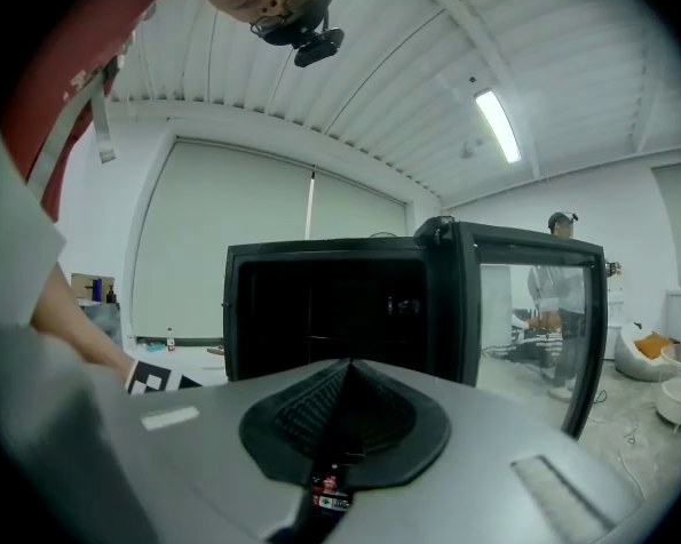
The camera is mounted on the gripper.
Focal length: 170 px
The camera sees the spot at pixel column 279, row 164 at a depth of 1876mm.
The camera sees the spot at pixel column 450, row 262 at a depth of 181mm.
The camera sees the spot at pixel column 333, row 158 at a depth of 1965mm.
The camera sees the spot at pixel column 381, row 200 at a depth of 2645mm.
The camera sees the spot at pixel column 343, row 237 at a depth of 2273mm.
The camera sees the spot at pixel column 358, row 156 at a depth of 2151mm.
